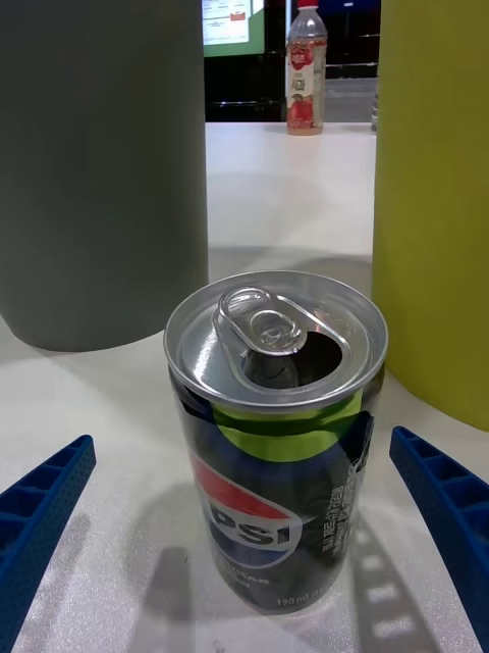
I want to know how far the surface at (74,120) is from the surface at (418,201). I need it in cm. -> 15.4 centimetres
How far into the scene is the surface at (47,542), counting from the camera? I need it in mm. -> 101 millimetres
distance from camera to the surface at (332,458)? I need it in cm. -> 8.7 centimetres
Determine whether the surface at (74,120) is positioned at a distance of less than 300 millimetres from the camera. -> yes
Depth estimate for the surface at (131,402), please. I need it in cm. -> 22.1 centimetres
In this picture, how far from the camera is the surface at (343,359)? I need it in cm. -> 8.7 centimetres
